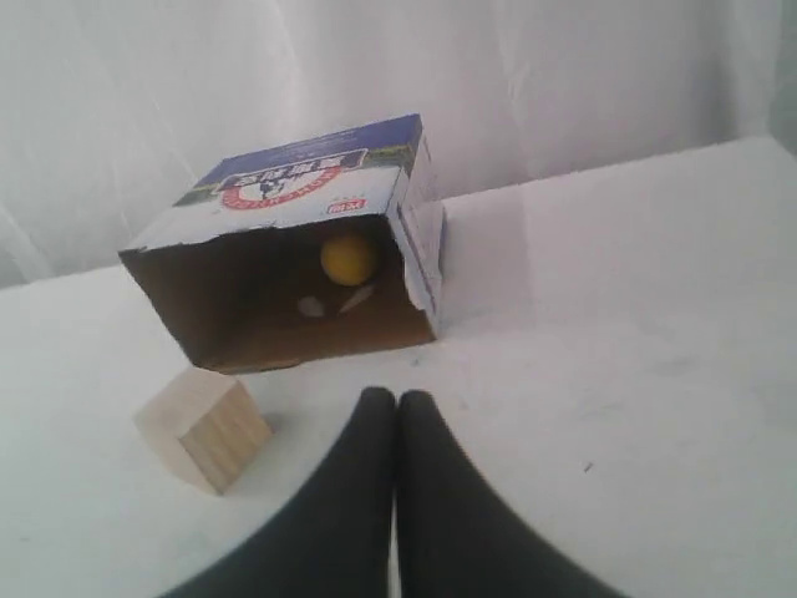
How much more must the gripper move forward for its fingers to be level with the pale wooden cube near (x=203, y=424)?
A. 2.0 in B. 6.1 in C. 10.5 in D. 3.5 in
C
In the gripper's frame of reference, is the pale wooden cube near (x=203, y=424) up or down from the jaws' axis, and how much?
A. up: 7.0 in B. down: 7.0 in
B
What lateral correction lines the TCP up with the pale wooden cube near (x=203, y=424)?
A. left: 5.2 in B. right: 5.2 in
A
